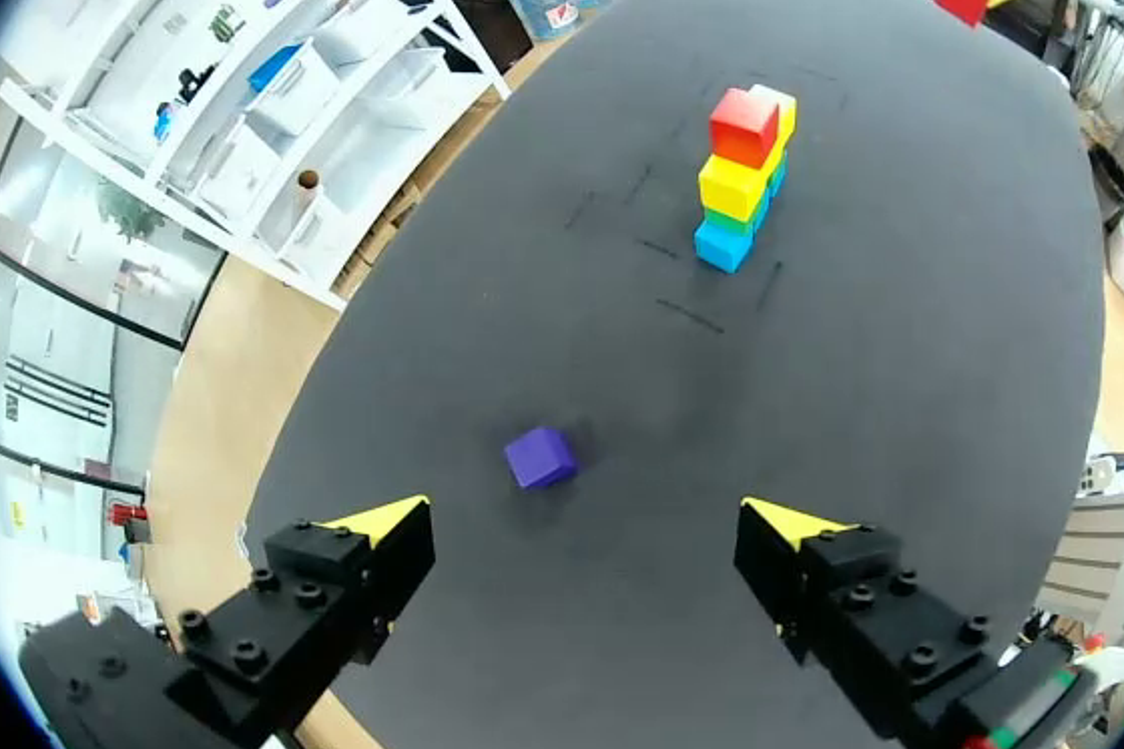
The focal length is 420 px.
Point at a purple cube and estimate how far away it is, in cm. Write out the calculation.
Position in the image: (540, 456)
Edges: (528, 435), (552, 483)
Size in pixels = √((552 - 528)² + (483 - 435)²) = 54 px
Real size ≈ 3.4 cm
Distance = focal length × real size / size in pixels = 420 × 3.4 / 54 = 26.4 cm
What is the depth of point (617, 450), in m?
0.272
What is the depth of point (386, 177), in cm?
140.7
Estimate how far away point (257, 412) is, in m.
1.540
